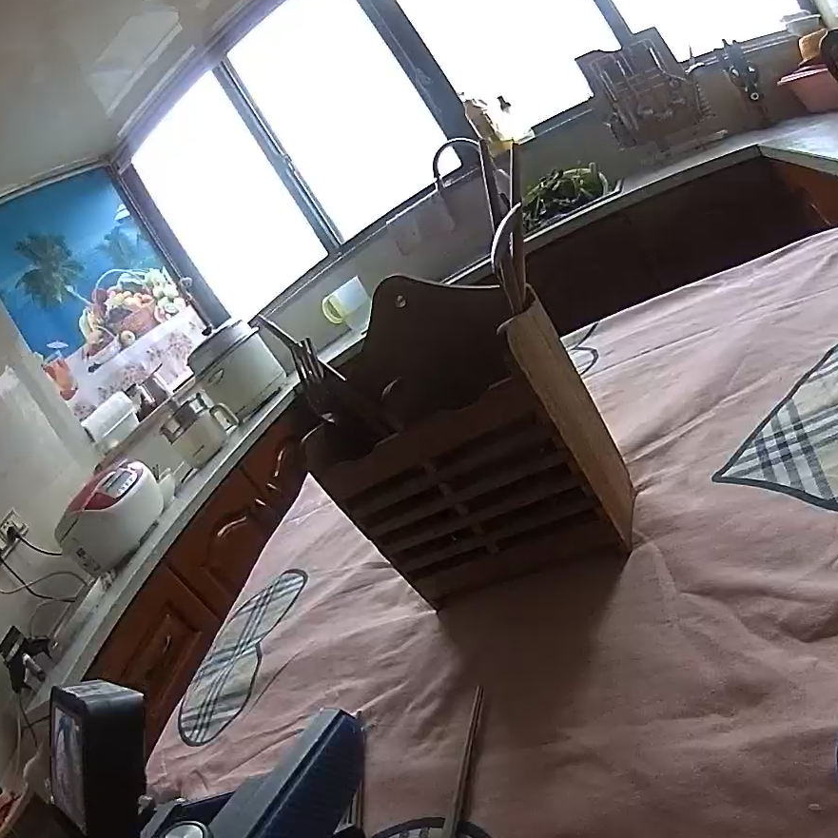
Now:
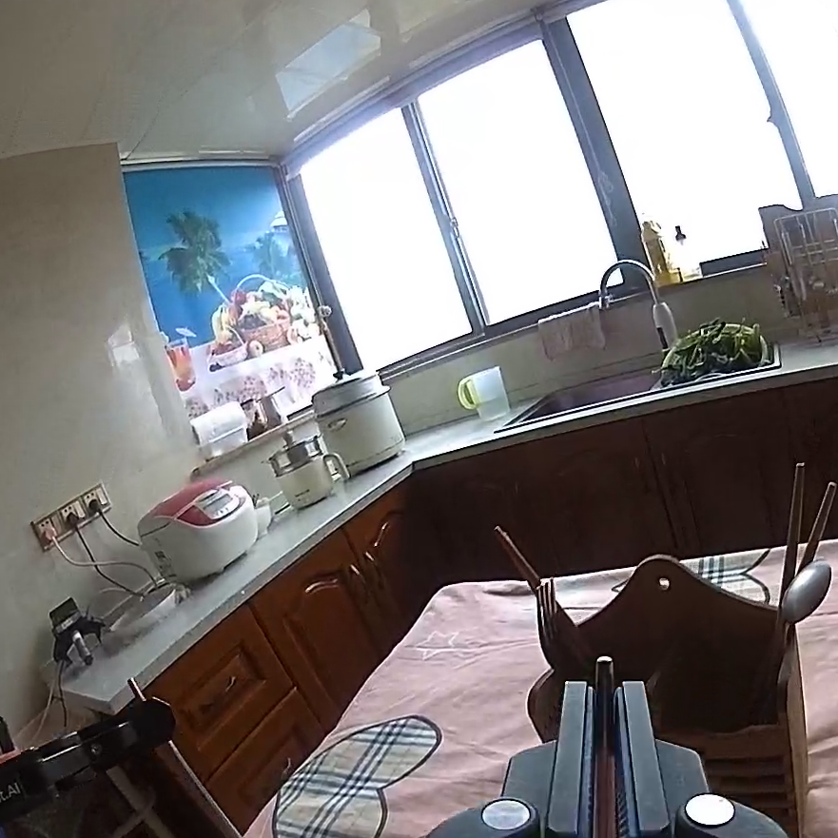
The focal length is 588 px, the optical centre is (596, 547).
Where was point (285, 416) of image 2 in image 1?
[172, 390]
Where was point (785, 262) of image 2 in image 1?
[609, 99]
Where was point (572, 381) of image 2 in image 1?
[430, 270]
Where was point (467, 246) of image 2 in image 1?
[304, 176]
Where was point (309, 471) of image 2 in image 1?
[199, 427]
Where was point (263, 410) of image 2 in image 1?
[147, 391]
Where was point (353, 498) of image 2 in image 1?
[243, 437]
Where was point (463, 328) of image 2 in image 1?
[320, 254]
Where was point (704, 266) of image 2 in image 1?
[535, 128]
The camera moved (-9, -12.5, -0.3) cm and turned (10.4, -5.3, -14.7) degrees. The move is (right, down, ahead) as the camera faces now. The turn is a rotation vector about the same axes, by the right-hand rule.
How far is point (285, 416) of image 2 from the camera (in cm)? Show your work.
Match in image 1: (172, 390)
Lens distortion: too large to triangulate
Depth by eye ≈ 197.3 cm
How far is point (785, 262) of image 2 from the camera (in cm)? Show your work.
Match in image 1: (609, 99)
Lens distortion: too large to triangulate
Depth by eye ≈ 147.4 cm
